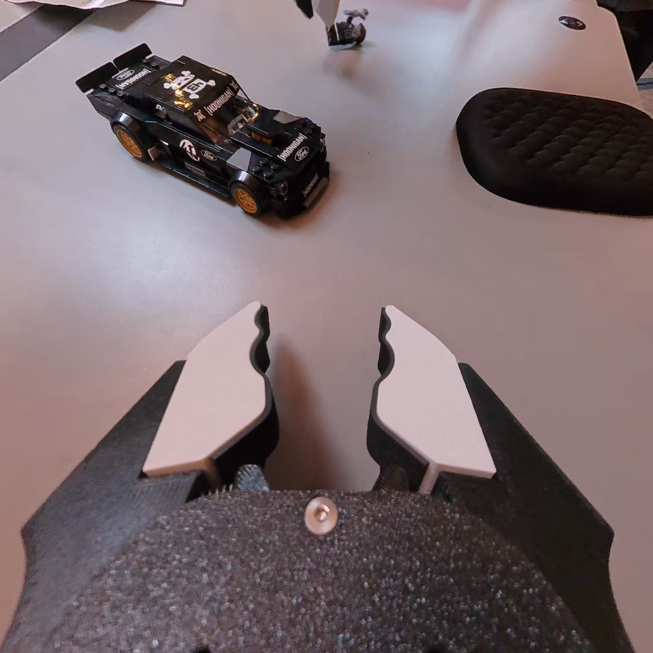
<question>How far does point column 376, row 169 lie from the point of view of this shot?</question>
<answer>9 in.</answer>
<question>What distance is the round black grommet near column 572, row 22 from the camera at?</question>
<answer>14 in.</answer>
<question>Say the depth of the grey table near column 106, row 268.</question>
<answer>7 in.</answer>
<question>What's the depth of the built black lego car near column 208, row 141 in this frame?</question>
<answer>7 in.</answer>
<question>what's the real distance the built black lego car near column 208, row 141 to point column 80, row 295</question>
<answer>5 in.</answer>
